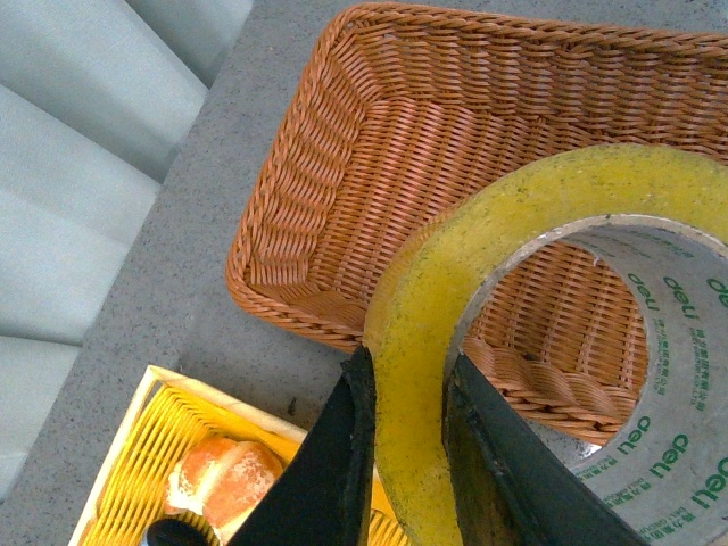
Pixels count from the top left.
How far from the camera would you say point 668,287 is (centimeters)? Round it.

12 cm

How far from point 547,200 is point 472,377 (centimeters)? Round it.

4 cm

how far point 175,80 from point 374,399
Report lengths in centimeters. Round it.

44 cm

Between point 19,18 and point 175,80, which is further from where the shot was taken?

point 175,80

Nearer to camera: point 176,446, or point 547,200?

point 547,200

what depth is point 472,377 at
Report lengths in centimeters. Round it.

9 cm

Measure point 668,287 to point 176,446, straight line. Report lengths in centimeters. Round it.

32 cm

